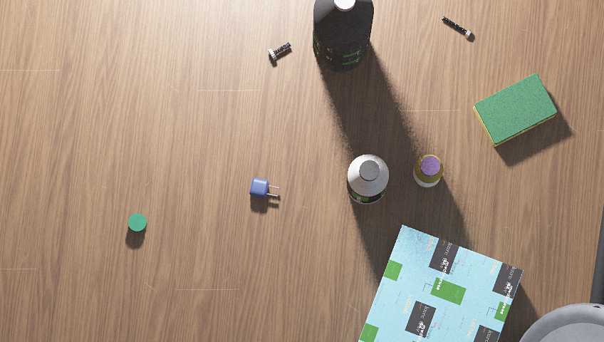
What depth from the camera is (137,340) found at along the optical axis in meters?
3.138

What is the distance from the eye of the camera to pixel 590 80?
3.198m

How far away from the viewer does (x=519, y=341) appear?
309.4cm

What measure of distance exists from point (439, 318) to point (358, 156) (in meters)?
0.300

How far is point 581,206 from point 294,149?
45.3 centimetres

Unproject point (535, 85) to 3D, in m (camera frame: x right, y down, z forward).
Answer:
(0.360, -0.131, 3.164)

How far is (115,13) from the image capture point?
126.52 inches

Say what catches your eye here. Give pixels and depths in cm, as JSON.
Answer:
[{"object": "bolt", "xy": [456, 26], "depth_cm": 320.1}, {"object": "sponge", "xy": [515, 110], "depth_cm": 315.8}]

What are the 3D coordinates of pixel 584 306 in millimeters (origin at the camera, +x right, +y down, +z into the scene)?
(428, 204, 3104)

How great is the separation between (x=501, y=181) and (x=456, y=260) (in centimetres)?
18.4

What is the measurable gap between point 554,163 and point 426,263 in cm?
28.3

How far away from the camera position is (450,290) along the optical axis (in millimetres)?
3051

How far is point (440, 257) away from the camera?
305.8cm

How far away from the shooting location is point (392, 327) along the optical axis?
3.043 m

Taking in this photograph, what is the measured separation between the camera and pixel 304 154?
3.181m
